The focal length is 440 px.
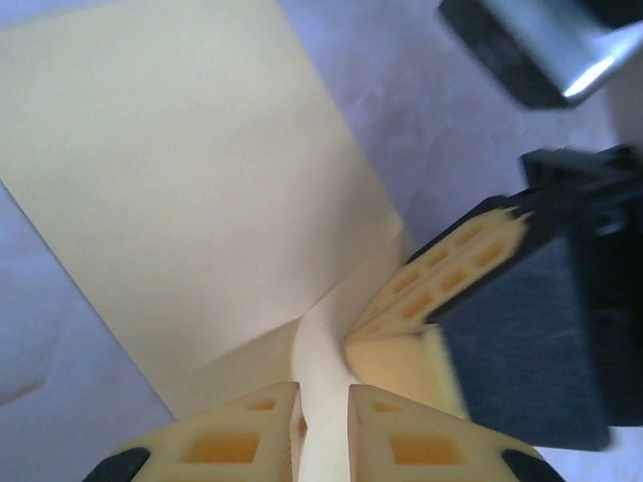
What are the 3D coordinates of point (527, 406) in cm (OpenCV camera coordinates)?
(5.0, 4.0, 10.5)

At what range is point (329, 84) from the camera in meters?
0.153

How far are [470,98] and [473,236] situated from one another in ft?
0.305

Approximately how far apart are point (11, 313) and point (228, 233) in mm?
55

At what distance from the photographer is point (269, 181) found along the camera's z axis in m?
0.135

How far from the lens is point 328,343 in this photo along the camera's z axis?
0.449 ft

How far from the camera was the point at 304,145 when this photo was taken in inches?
5.67

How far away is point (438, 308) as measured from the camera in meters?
0.106

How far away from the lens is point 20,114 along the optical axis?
0.104 meters

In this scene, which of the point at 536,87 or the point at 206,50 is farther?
the point at 206,50

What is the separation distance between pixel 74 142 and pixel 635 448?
0.278m

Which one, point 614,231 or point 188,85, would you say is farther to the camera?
point 188,85

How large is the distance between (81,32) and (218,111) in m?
0.040

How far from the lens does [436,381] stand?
0.350ft

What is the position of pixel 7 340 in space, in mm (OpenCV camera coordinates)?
(-70, 22, 96)

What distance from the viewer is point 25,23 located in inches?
4.23

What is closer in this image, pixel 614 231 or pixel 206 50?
pixel 614 231

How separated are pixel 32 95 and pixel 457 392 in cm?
12.7

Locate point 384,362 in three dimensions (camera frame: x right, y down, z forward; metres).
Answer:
(0.017, 0.034, 0.120)

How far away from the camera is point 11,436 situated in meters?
0.093

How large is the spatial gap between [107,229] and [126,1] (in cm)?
6.5
